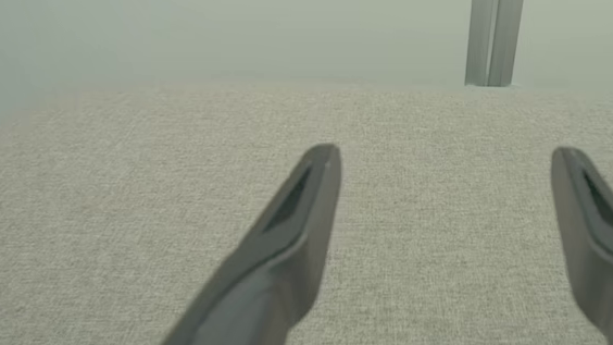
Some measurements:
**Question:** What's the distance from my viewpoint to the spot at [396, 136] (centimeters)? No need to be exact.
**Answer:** Close to 40 cm.

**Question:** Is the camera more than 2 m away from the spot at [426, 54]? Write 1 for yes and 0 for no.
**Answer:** 0

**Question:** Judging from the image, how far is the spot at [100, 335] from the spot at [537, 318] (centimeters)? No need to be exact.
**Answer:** Around 21 cm, point to point.

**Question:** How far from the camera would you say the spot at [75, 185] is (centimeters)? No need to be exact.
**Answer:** About 39 cm from the camera.

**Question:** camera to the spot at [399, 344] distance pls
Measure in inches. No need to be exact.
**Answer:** 10 in or so.

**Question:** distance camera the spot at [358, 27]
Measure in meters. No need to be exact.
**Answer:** Looks like 0.79 m.

